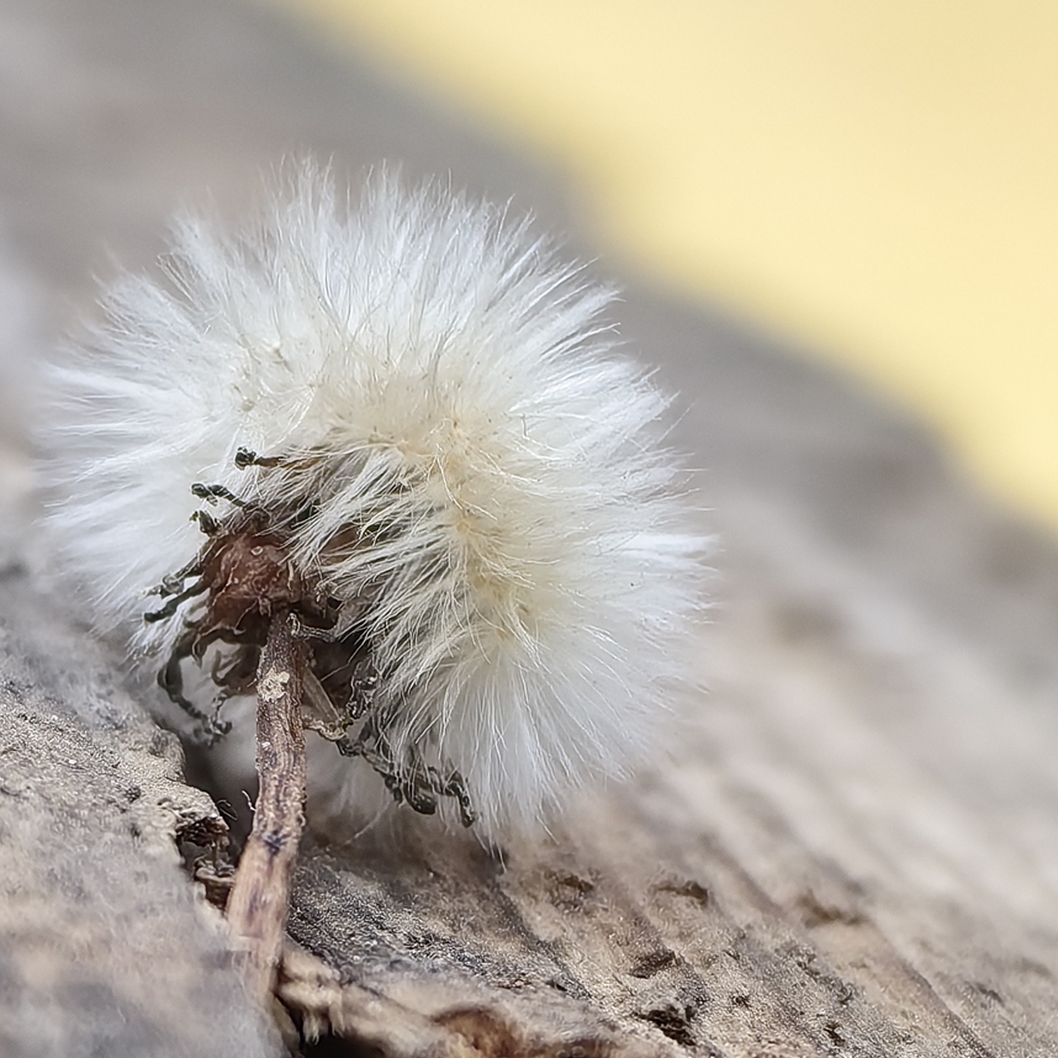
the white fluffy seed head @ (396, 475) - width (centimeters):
1.8
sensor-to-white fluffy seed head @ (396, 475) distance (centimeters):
7.6
